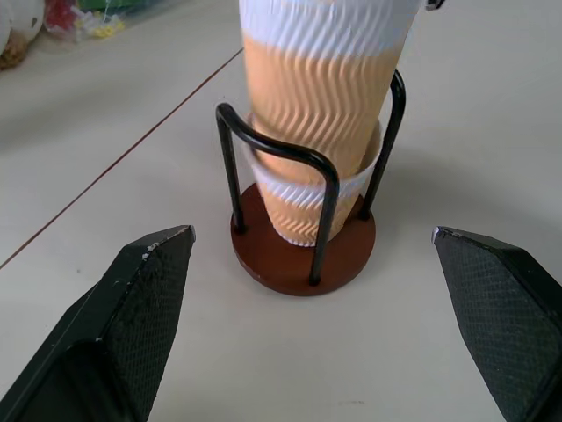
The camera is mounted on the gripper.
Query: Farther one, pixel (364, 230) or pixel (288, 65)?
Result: Pixel (364, 230).
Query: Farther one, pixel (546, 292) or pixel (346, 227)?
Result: Pixel (346, 227).
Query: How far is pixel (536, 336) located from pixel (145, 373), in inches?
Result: 2.9 in.
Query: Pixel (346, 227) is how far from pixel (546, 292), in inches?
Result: 6.7 in.
